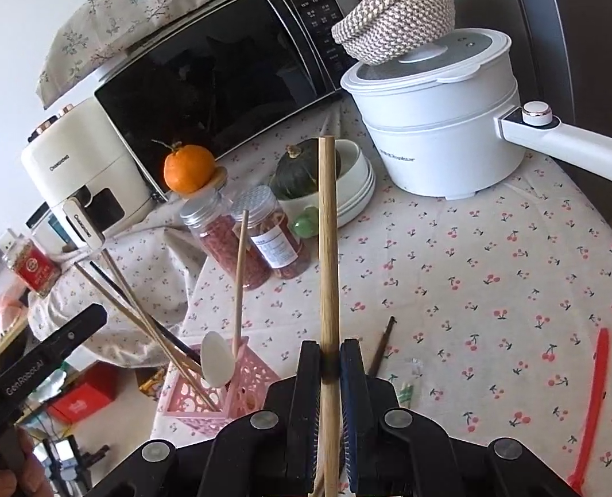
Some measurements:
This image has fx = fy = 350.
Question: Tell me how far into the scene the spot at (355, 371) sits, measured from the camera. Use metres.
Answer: Depth: 0.101 m.

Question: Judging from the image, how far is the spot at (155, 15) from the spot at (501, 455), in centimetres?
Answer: 63.0 cm

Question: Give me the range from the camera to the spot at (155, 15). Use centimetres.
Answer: The depth is 43.6 cm.

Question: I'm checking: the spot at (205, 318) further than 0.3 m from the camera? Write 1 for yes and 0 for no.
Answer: 1

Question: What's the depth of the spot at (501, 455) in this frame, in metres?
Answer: The camera is 0.058 m from the spot at (501, 455).

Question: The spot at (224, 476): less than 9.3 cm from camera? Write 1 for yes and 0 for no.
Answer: 1

